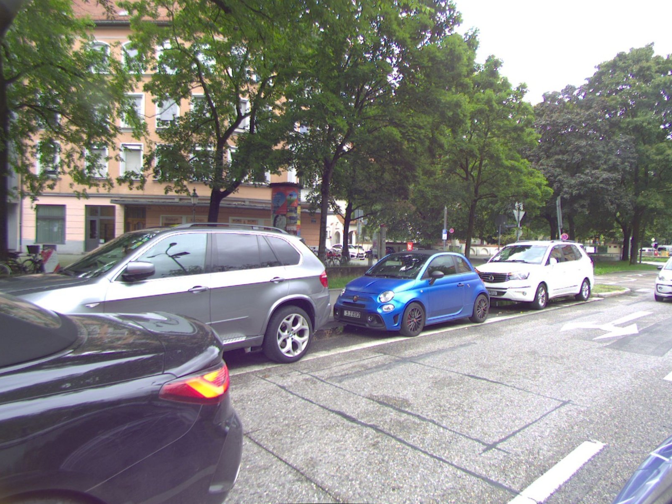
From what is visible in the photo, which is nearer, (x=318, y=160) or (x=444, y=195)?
(x=318, y=160)

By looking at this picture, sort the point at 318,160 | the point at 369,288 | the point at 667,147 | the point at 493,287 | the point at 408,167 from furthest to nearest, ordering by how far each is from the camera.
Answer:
the point at 667,147
the point at 318,160
the point at 408,167
the point at 493,287
the point at 369,288

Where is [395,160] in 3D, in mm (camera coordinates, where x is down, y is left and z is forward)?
(-2649, -1783, 12498)

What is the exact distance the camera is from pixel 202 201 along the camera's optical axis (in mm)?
28400

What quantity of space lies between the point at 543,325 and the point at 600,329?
3.16ft

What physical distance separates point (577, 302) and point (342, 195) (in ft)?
29.1

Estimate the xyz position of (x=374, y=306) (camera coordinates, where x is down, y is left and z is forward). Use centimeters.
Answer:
(89, -64, 710)

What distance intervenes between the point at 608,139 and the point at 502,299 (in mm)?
26653

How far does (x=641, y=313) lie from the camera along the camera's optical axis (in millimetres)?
10184

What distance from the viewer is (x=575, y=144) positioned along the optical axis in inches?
1159

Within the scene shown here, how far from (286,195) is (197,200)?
1231cm

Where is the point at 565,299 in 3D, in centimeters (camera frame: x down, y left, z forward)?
(139, -702, 1288)

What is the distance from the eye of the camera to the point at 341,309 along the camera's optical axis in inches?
301

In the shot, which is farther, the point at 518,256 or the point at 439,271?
the point at 518,256

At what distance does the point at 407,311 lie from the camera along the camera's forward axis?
7.13m

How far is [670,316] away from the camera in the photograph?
984 centimetres

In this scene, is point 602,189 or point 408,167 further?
point 602,189

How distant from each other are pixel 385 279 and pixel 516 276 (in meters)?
4.94

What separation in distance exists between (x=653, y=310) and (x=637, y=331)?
359 cm

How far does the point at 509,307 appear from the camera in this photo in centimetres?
1140

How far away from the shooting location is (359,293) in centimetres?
742

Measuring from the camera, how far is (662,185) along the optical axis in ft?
105

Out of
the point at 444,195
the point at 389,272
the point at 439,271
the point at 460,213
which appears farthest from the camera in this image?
the point at 460,213
